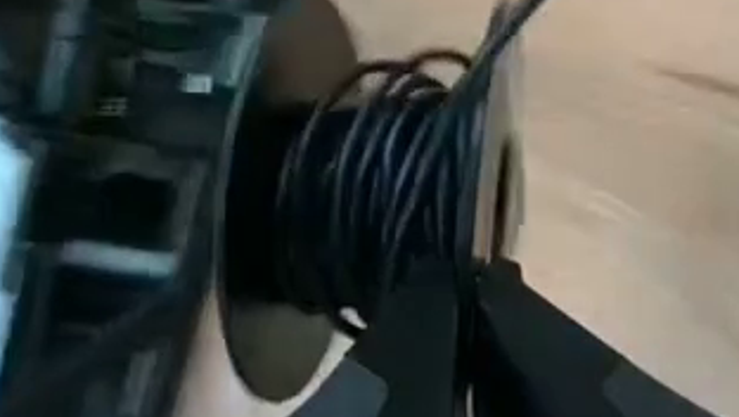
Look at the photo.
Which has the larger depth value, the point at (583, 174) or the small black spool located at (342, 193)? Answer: The point at (583, 174)
